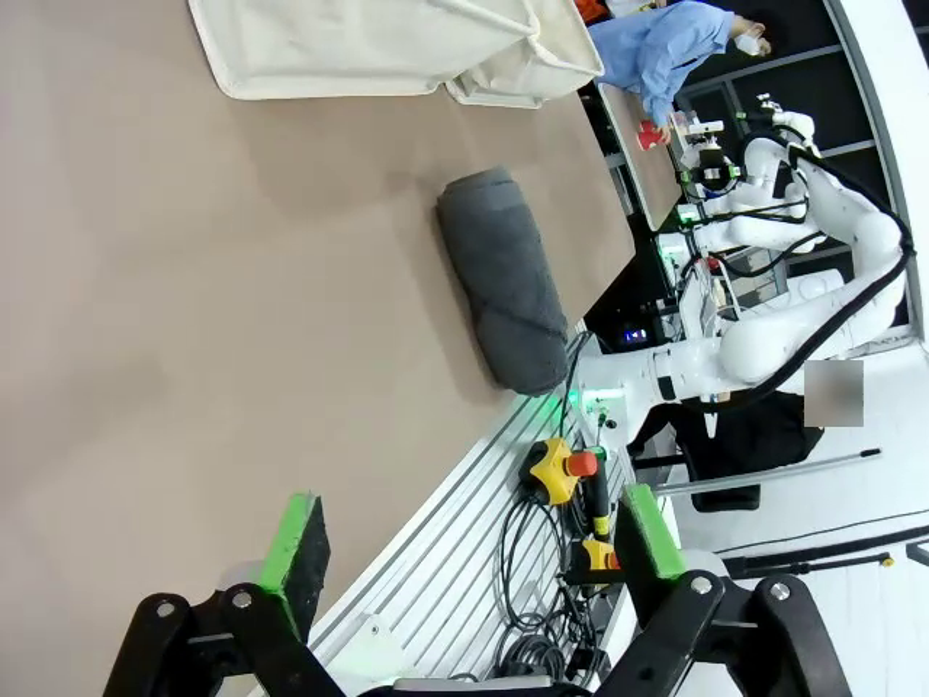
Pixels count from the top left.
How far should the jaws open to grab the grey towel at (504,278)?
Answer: About 79 millimetres
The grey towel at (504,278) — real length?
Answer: About 202 millimetres
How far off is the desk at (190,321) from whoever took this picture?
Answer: About 261 millimetres
